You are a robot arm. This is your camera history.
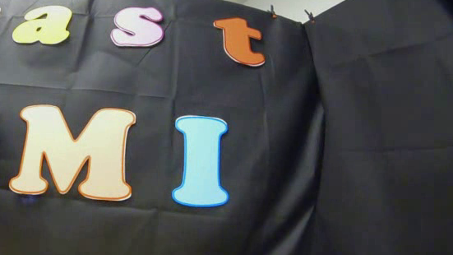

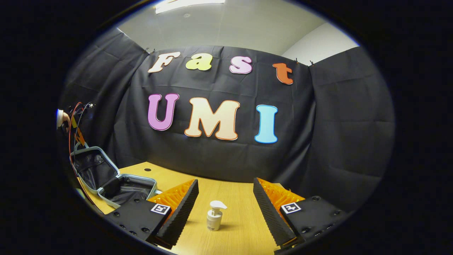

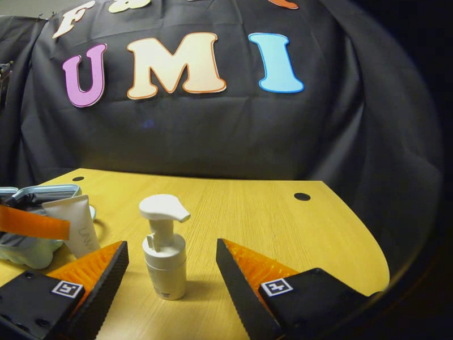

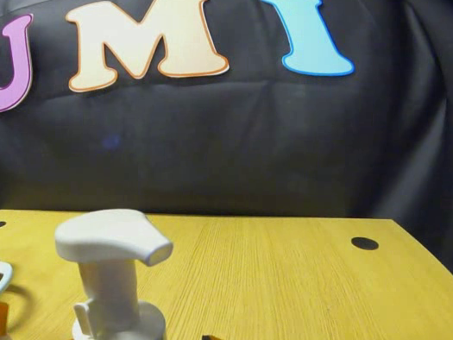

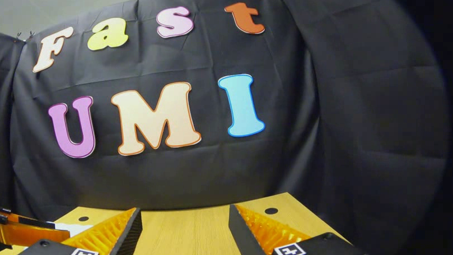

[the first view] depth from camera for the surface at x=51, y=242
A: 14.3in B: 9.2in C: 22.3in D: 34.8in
C
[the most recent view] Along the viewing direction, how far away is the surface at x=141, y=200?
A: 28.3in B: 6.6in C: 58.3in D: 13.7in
A
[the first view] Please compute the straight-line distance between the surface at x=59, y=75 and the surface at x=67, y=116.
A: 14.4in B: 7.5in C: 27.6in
B
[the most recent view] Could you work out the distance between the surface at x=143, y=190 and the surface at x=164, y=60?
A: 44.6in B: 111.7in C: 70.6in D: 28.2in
D
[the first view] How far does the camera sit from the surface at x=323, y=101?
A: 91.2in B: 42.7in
B
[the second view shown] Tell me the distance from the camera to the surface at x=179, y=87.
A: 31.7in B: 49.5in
A
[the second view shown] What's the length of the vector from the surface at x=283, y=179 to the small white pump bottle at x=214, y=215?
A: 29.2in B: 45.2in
A
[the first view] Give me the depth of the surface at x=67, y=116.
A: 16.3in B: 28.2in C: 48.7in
B
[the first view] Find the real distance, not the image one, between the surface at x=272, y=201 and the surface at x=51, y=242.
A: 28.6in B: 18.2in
A
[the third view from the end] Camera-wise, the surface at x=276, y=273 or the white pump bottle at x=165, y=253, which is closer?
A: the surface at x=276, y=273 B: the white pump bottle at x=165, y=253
A
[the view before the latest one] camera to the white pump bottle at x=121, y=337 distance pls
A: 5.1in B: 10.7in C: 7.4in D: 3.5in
D
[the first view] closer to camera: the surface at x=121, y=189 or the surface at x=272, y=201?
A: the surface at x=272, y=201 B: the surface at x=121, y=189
B
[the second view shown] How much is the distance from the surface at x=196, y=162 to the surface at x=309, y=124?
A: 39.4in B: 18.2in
A
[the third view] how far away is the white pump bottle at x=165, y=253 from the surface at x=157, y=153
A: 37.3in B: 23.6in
B
